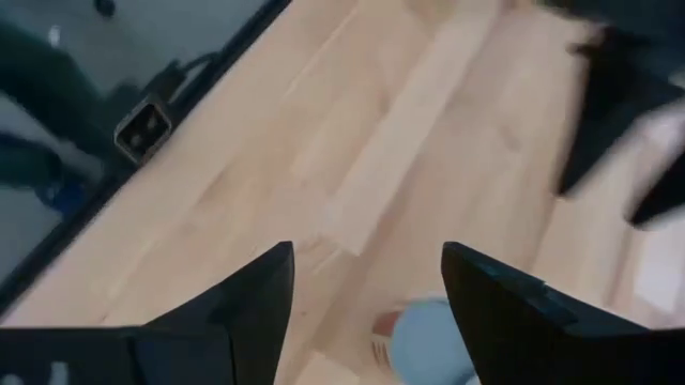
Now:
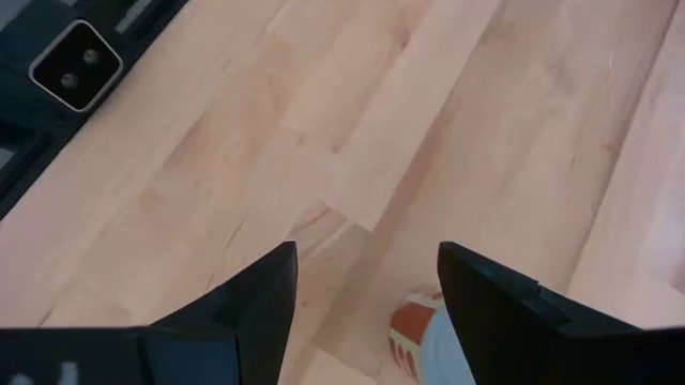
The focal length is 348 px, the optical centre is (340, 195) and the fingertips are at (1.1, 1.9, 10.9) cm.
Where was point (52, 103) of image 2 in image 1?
[122, 157]
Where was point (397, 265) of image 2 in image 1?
[378, 283]
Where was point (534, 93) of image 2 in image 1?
[488, 149]
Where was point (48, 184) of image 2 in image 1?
[110, 216]
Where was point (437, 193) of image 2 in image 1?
[410, 227]
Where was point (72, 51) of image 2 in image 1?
[141, 121]
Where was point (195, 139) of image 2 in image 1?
[222, 183]
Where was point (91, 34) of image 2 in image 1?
[154, 109]
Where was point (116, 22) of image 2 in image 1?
[169, 98]
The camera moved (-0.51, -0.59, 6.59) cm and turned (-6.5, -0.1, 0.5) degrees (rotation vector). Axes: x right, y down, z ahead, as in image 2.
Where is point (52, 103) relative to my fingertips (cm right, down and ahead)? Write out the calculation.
In image 1: (122, 157)
Lens distortion: small
Corrected for the turn = (122, 157) rotated by (6.5, 0.1, -0.5) degrees = (118, 118)
Parallax in x = 118 − 52 = 66 px
Pixels from centre = 118 − 340 = -222 px
Depth = (focal length × move right − pixels from centre × move ahead) ÷ parallax = (348 × (-0.51) − (-222) × 6.59) ÷ 66 = (-177.48 − (-1462.98)) ÷ 66 = 1285.5 ÷ 66 = 19.5 cm
Right of the camera ≈ -16.3 cm
Down from the camera ≈ -5.2 cm
Offset = (right, down, depth) − fingertips = (-16.3, -5.2, 19.5) − (1.1, 1.9, 10.9) = (-17.4, -7.1, 8.6) cm
Between the fingers? no
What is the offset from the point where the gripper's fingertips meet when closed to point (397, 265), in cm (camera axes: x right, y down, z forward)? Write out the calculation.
In image 1: (378, 283)
Lens distortion: small
Corrected for the turn = (378, 283) rotated by (6.5, 0.1, -0.5) degrees = (378, 242)
Parallax in y = 242 − 265 = -23 px
Pixels from centre = 242 − 195 = 47 px
Depth = (focal length × move down − pixels from centre × move ahead) ÷ parallax = (348 × (-0.59) − 47 × 6.59) ÷ (-23) = (-205.32 − 309.73) ÷ (-23) = -515.05 ÷ (-23) = 22.4 cm
Right of the camera = (x − centre x) × depth ÷ focal length = (397 − 340) × 22.4 ÷ 348 = 3.7 cm
Down from the camera = (y − centre y) × depth ÷ focal length = (265 − 195) × 22.4 ÷ 348 = 4.5 cm
Offset = (right, down, depth) − fingertips = (3.7, 4.5, 22.4) − (1.1, 1.9, 10.9) = (2.6, 2.6, 11.5) cm
Between the fingers? no
